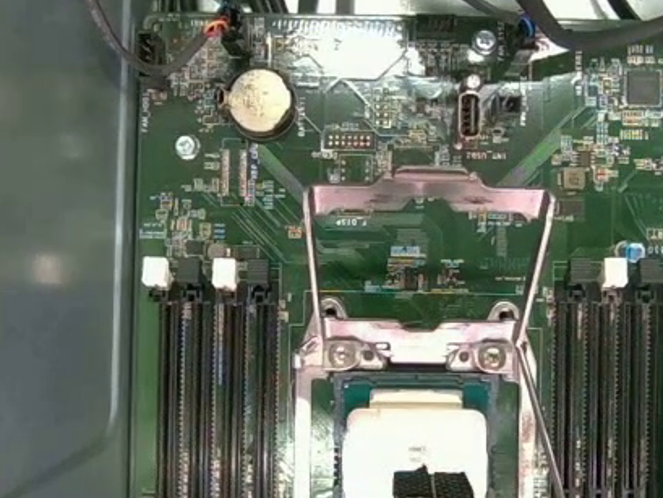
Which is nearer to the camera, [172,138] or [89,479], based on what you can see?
[89,479]

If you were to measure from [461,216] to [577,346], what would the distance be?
0.182ft

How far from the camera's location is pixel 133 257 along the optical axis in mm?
213

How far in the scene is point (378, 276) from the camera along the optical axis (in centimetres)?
20.6

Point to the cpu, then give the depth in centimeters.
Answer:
(399, 437), 19.5 centimeters

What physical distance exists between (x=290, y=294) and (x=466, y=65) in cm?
9.3

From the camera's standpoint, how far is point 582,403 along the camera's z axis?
19.6 centimetres

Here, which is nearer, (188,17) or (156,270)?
(156,270)

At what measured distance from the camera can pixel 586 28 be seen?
0.201 m

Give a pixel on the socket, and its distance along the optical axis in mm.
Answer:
[320, 474], 204 mm

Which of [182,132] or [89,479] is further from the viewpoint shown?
[182,132]

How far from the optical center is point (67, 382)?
178mm

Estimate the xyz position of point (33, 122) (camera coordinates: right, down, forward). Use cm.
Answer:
(-7.1, -3.0, 16.0)

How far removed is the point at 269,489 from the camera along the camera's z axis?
20.5 cm

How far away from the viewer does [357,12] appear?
22.3 cm

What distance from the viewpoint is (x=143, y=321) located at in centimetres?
21.0

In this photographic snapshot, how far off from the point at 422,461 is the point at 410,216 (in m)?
0.075

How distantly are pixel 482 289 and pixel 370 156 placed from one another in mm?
56

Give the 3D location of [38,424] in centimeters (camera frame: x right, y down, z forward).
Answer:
(-7.2, 4.3, 16.4)
